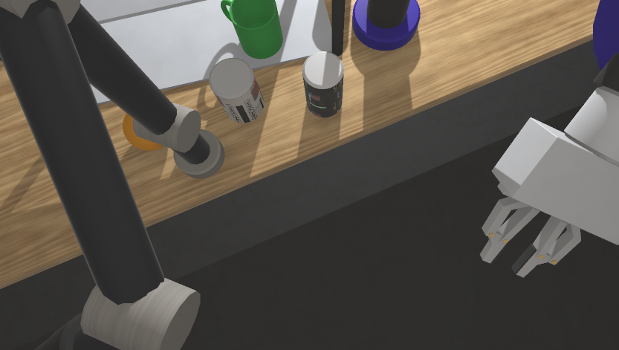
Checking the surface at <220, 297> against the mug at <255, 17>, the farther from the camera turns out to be the surface at <220, 297>.
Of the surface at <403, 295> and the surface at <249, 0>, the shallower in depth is the surface at <249, 0>.
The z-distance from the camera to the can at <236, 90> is 635 millimetres.
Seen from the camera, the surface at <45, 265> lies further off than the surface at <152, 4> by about 133 millimetres.
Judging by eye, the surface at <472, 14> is 771 millimetres from the camera.
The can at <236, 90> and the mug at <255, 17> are 213 millimetres apart.
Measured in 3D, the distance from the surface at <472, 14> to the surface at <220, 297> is 1098 millimetres.
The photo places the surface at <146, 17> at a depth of 803 millimetres.
